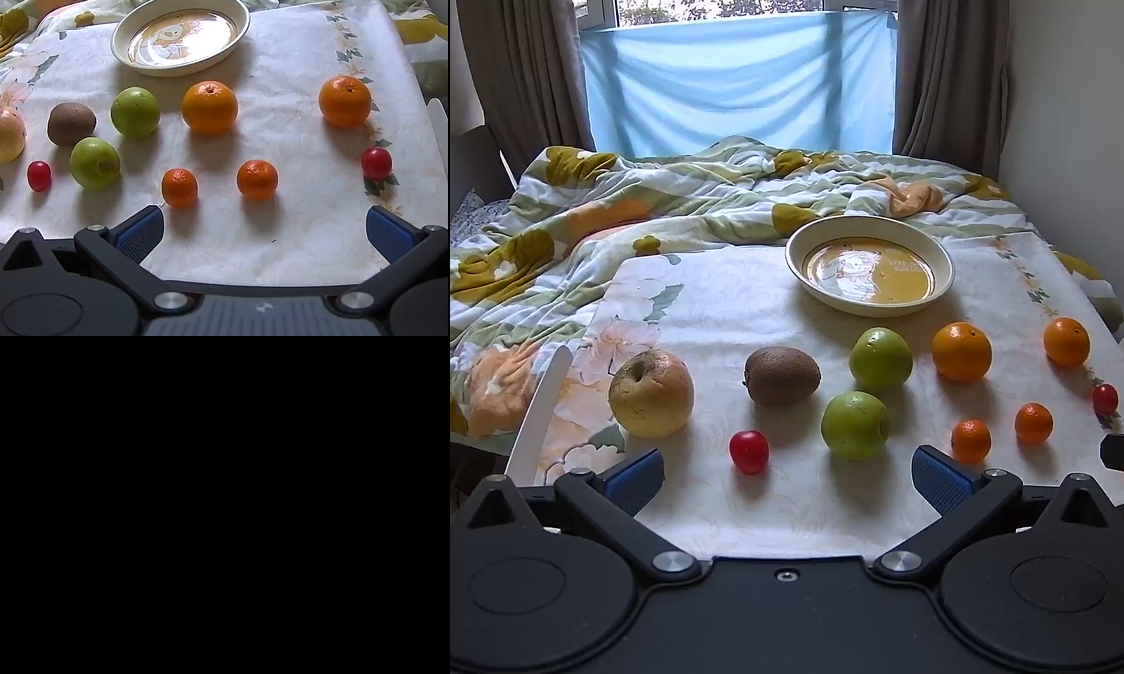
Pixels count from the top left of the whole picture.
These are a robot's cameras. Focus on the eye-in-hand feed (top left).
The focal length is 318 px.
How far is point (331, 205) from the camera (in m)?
0.279
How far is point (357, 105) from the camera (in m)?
0.306
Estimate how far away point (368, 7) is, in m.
0.471
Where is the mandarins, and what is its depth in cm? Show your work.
Position in the image: (179, 188)
Endpoints: (179, 168), (179, 209)
Span in pixels = 209 - 168 = 41 px
Real span ≈ 3.6 cm
Distance from the camera = focal length * real span / span in pixels = 318 * 3.6 / 41 = 27.9 cm
